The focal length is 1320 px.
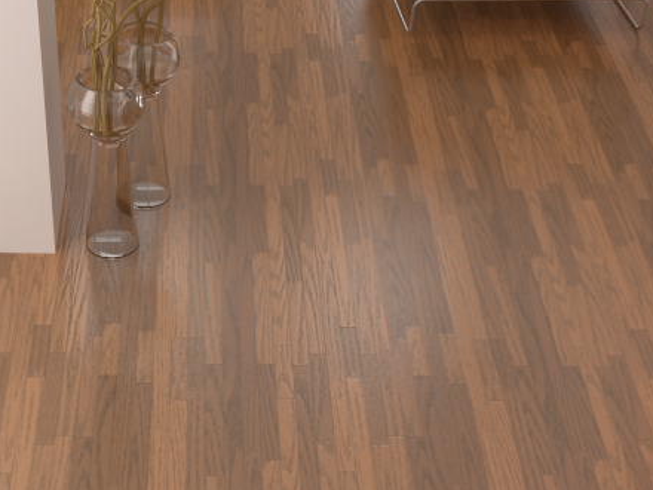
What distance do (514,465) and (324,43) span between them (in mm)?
2055

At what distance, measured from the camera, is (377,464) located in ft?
10.3

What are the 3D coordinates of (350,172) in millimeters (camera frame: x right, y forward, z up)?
(76, 4091, 223)

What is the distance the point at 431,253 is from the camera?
149 inches

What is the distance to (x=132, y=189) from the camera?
151 inches

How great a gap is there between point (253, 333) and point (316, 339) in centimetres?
17

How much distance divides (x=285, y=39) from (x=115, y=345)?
1711 mm

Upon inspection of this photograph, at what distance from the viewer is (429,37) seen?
190 inches

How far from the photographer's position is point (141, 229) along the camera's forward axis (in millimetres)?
3787

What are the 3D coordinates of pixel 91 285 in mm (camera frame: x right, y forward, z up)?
(-638, 3573, -111)

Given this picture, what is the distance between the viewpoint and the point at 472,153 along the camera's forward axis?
166 inches

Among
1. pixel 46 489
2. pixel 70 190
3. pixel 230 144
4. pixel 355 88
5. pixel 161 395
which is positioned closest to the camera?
pixel 46 489

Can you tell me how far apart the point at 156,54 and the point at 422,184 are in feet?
3.19

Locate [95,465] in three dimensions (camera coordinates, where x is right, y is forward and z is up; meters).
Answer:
(-0.54, 3.06, -0.51)

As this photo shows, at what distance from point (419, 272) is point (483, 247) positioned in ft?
0.77

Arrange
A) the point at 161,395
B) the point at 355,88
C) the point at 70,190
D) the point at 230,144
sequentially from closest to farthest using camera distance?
the point at 161,395
the point at 70,190
the point at 230,144
the point at 355,88

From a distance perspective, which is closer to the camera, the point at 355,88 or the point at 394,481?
the point at 394,481

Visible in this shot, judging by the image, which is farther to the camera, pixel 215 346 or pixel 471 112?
pixel 471 112

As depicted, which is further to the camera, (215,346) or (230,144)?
(230,144)

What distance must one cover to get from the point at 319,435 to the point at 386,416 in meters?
0.18

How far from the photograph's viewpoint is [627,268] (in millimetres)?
3807

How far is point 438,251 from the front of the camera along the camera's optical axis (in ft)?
12.5

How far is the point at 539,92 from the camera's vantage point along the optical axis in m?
4.56
